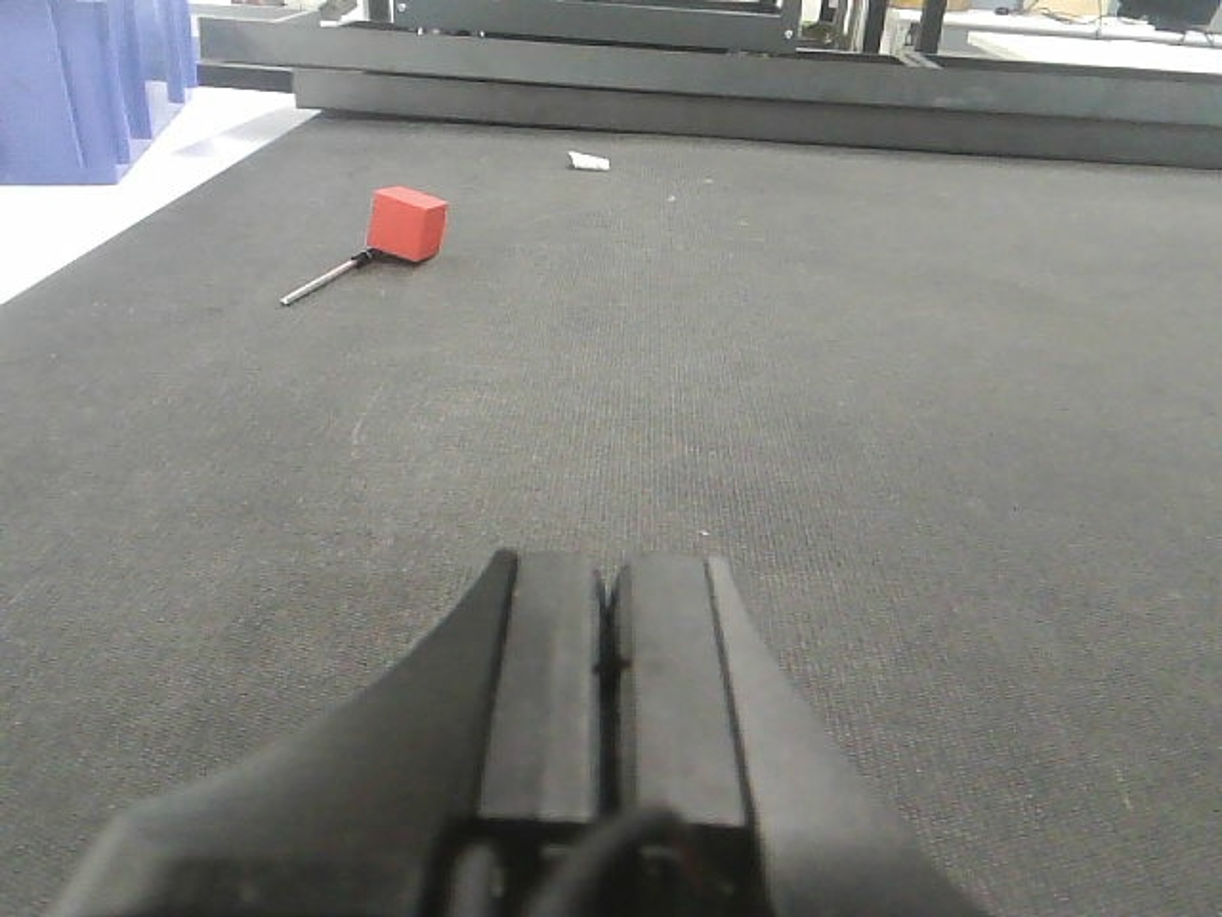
I'm curious how wide the red block at (409, 218) is. In m, please. Just the number.
0.043

How far into the scene is the red block at (409, 218), counting from the camera (m)? Just the number.
0.576

